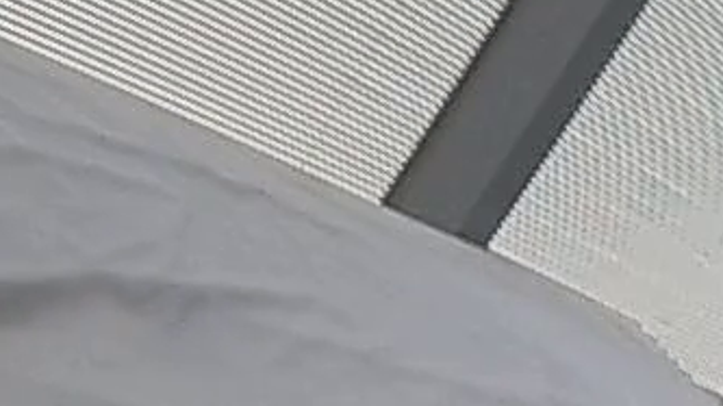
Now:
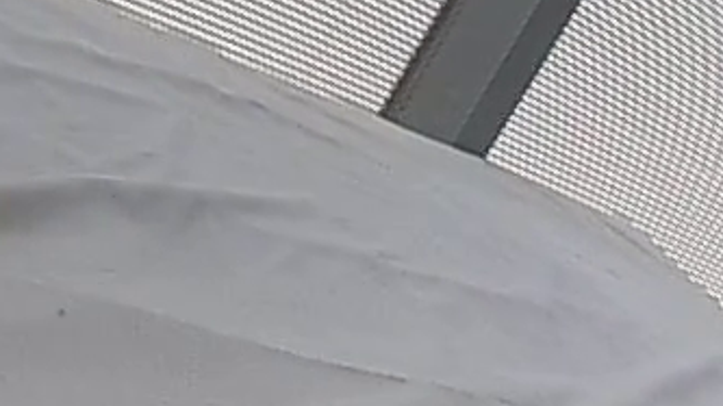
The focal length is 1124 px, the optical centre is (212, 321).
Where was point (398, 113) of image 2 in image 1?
[402, 199]
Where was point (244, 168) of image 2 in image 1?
[246, 255]
